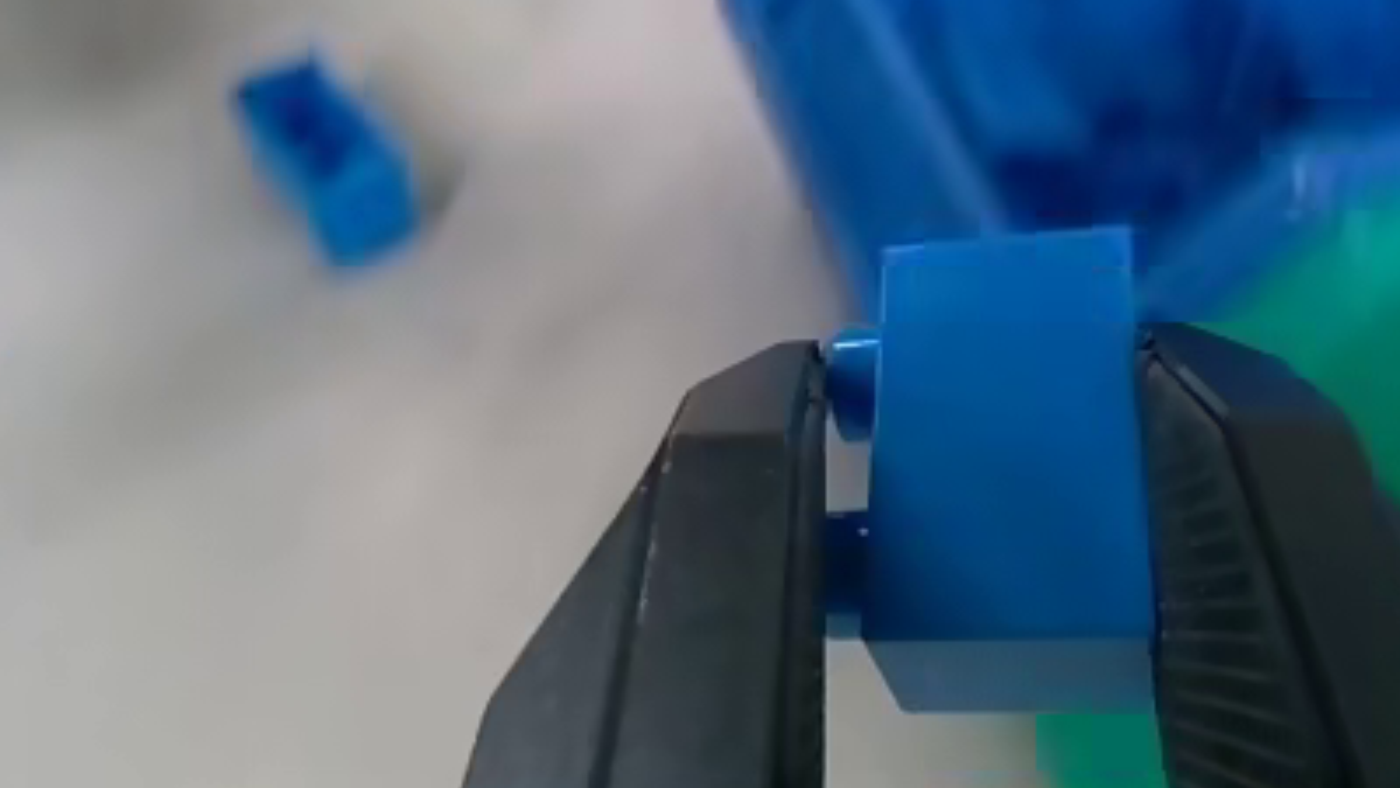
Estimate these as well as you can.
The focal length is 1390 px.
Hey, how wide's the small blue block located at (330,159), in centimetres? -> Approximately 2.2 centimetres.
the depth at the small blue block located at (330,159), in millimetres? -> Approximately 234 millimetres.
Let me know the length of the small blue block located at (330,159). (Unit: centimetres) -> Approximately 3.7 centimetres.
